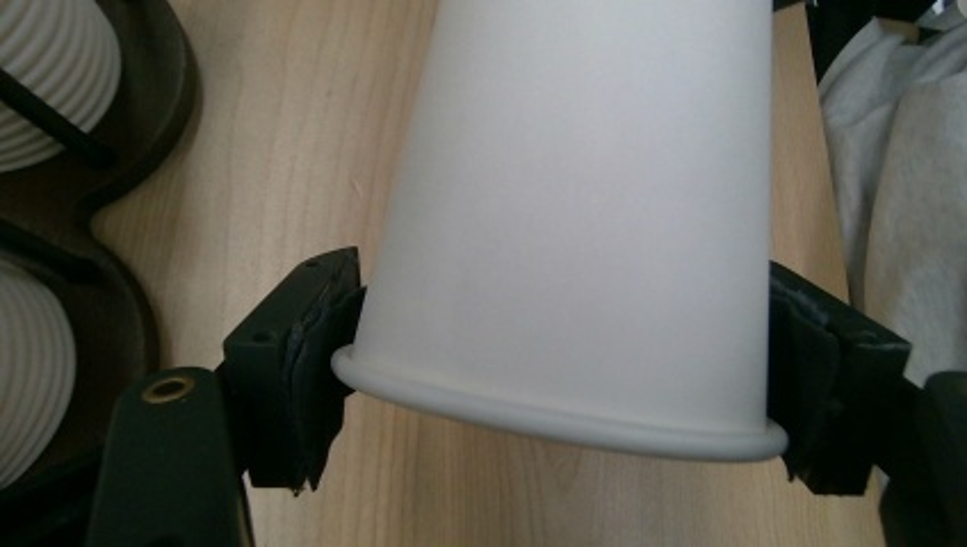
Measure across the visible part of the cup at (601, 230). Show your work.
Physical size ~ 5.8 cm
Edge pixels: (386, 230), (769, 230)
Size in pixels = 769 - 386 = 383 px
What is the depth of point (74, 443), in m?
0.137
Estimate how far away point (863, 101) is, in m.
0.236
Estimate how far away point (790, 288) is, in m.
0.082
